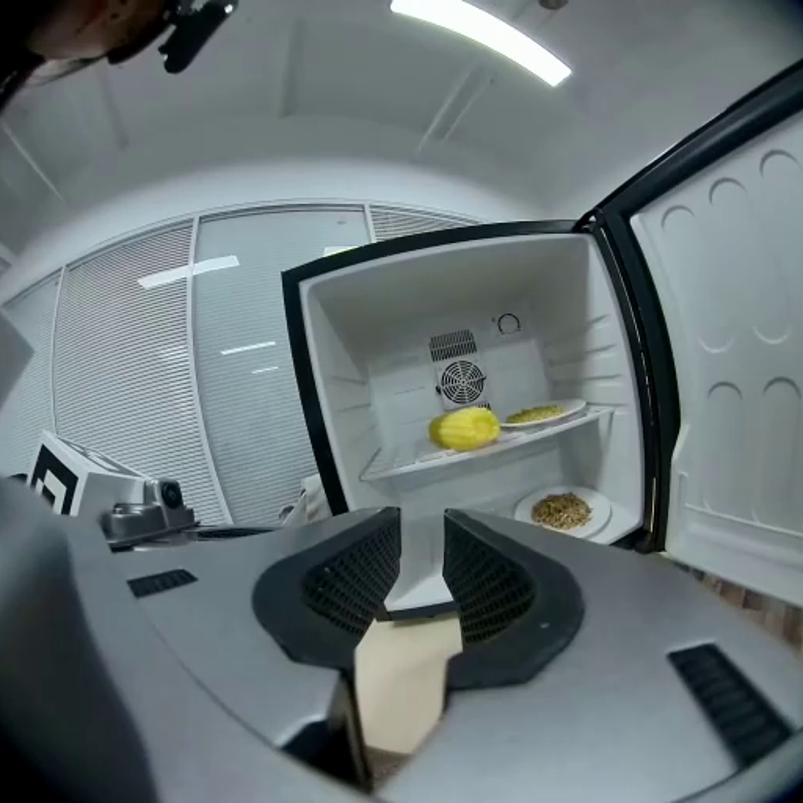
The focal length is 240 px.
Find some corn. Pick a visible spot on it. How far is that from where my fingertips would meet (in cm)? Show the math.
Where the fingertips would meet: at (407, 510), depth ≈ 10.7 cm
Corn: at (472, 427), depth ≈ 25.0 cm
Forward = object depth − fingertip depth = 25.0 − 10.7 = 14.3 cm
Right of the fingertips ≈ 6.2 cm
Down from the fingertips ≈ -2.3 cm
Total distance = √(forward² + right² + down²) = √(14.3² + 6.2² + (-2.3)²) = 15.8 cm
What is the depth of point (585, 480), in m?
0.363
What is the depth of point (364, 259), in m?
0.233
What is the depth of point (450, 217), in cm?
161.9
